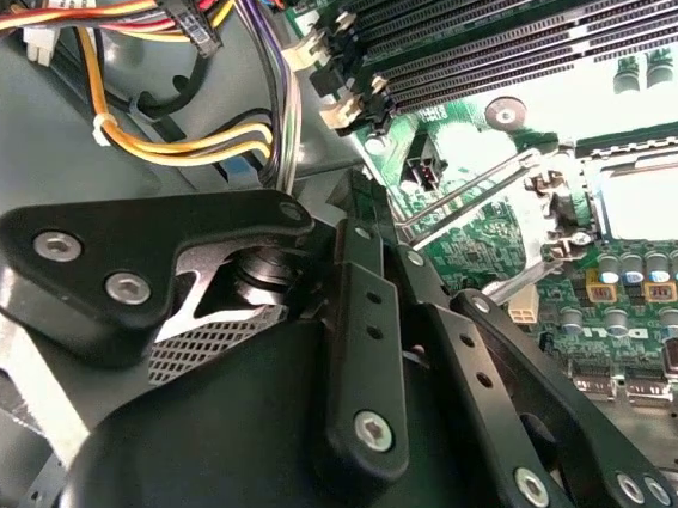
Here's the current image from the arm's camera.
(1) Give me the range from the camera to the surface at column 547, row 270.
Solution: 6.9 inches.
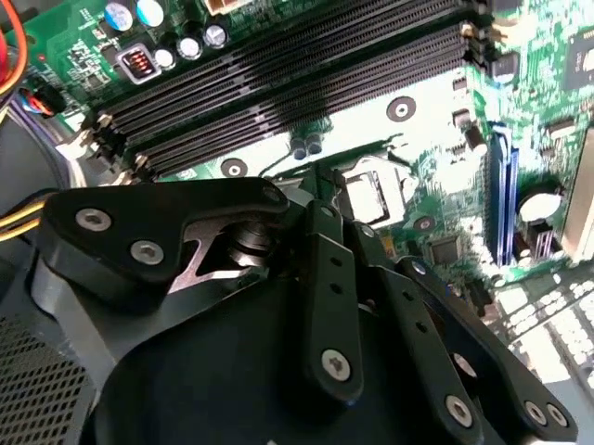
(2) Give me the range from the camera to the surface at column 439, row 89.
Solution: 5.6 inches.
